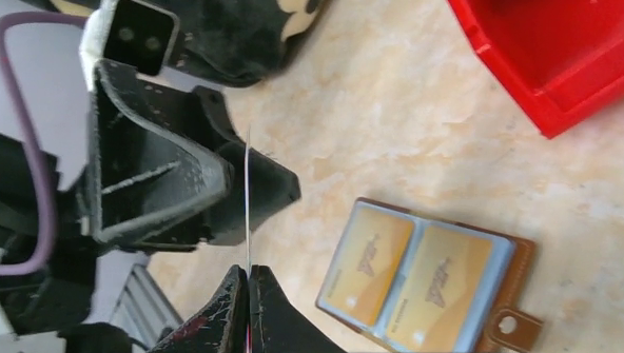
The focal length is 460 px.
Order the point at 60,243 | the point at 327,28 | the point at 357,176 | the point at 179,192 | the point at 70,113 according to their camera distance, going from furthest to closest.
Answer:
the point at 70,113 > the point at 327,28 > the point at 357,176 > the point at 60,243 > the point at 179,192

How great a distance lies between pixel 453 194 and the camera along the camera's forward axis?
344 millimetres

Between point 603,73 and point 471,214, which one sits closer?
point 603,73

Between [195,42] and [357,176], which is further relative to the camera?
[195,42]

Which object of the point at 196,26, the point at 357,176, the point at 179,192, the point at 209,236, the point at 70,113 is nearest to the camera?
the point at 179,192

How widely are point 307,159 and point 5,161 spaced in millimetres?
295

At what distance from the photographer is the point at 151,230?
207 millimetres

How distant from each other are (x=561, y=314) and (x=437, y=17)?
0.275 m

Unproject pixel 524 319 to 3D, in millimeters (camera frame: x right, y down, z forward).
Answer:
(114, 78, 253)

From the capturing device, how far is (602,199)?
271mm

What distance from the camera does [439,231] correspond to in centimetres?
32.7

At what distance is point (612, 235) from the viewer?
0.260 meters

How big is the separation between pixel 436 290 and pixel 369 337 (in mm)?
70

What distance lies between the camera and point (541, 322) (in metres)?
0.261

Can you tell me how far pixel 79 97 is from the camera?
2.143 ft

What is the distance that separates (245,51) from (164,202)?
15.44 inches

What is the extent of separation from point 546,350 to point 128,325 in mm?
611

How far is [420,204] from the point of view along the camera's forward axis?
14.26 inches

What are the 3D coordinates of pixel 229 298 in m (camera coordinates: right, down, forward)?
(-0.020, 0.029, 0.105)

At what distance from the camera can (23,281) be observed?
0.973 feet

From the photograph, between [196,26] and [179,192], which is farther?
[196,26]

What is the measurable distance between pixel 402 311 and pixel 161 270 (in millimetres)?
462

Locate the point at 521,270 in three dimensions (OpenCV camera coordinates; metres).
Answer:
(0.123, 0.056, 0.280)
